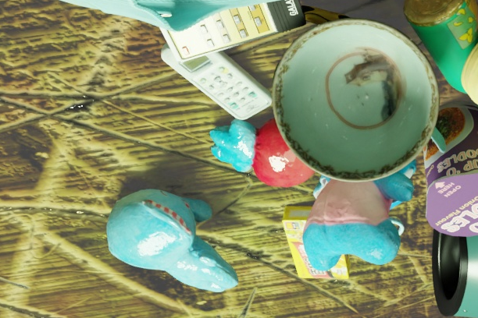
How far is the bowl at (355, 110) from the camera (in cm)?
71.5
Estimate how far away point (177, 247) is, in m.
0.84
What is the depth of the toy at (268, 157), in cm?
83.0
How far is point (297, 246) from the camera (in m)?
0.98
